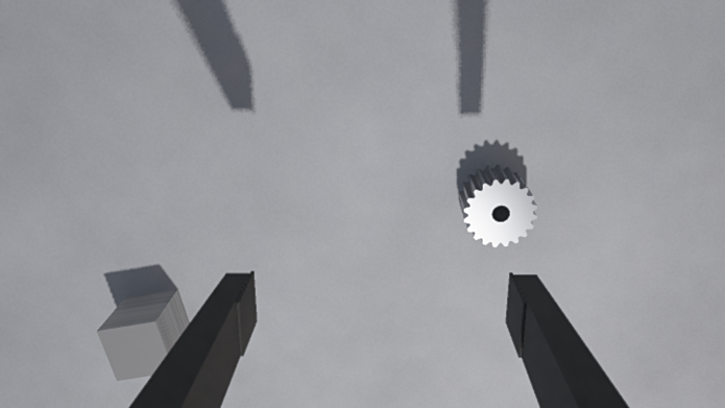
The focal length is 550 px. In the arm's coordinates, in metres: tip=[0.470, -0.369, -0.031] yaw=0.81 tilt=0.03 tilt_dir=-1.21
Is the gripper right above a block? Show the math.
Block: at (142, 333)
Spot straight below the gripper: (384, 199)
Error right in the picture ~ -0.086 m
Error up in the picture ~ -0.045 m
Picture right, in the arm's axes = (cos(yaw), sin(yaw)) = (cos(0.81), sin(0.81)) = (0.689, 0.724)
Picture up, in the arm's axes = (-sin(yaw), cos(yaw)) = (-0.724, 0.689)
Move = error right * picture right + error up * picture up = -0.086 * (0.689, 0.724) + (-0.045) * (-0.724, 0.689) = (-0.027, -0.093) m
New position = tip + move = (0.470, -0.369) + (-0.027, -0.093) = (0.443, -0.462) m
Length of the move = sqrt((-0.027)**2 + (-0.093)**2) = 0.097 m
Lined up (within 0.02 m)? 0.097 >= 0.02, so no
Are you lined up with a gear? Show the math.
Gear: at (492, 194)
Spot straight below the gripper: (384, 199)
Error right in the picture ~ 0.037 m
Error up in the picture ~ 0.009 m
Picture right, in the arm's axes = (cos(yaw), sin(yaw)) = (cos(0.81), sin(0.81)) = (0.689, 0.724)
Picture up, in the arm's axes = (-sin(yaw), cos(yaw)) = (-0.724, 0.689)
Move = error right * picture right + error up * picture up = 0.037 * (0.689, 0.724) + 0.009 * (-0.724, 0.689) = (0.019, 0.033) m
New position = tip + move = (0.470, -0.369) + (0.019, 0.033) = (0.489, -0.336) m
Length of the move = sqrt(0.019**2 + 0.033**2) = 0.038 m
Lined up (within 0.02 m)? 0.038 >= 0.02, so no
